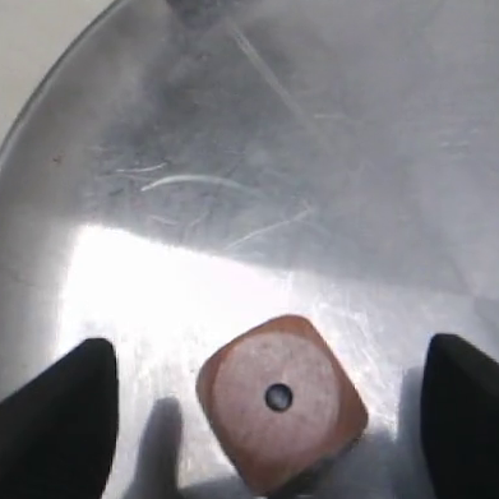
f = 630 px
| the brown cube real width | 2.9 cm |
